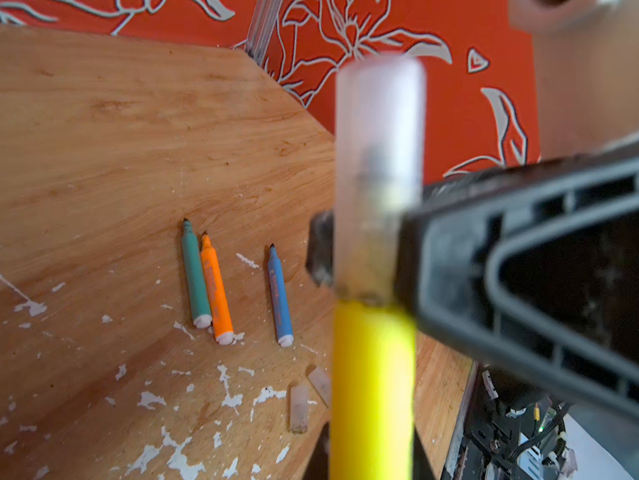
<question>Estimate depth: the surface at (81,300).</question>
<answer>Around 11.4 inches.</answer>
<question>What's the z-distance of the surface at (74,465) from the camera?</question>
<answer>About 8.8 inches from the camera.</answer>
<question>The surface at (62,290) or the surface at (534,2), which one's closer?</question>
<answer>It looks like the surface at (534,2) is nearer.</answer>
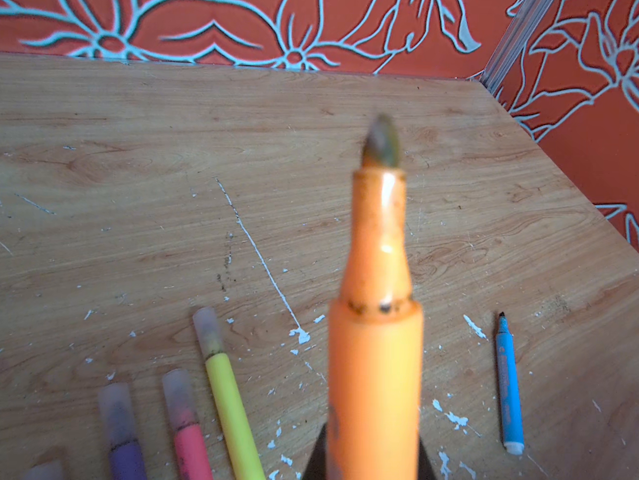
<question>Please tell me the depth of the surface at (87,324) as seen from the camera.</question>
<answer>The depth is 9.8 inches.</answer>
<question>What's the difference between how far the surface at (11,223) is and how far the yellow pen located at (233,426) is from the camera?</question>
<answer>Estimated 2.5 inches.</answer>
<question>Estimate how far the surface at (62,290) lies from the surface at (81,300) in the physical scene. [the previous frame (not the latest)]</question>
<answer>Somewhere around 0.6 inches.</answer>
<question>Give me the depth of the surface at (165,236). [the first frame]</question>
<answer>It's roughly 14.2 inches from the lens.</answer>
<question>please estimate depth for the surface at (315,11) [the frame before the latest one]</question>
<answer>Roughly 28.3 inches from the viewpoint.</answer>
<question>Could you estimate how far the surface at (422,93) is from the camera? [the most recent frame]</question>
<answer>I'd estimate 22.2 inches.</answer>
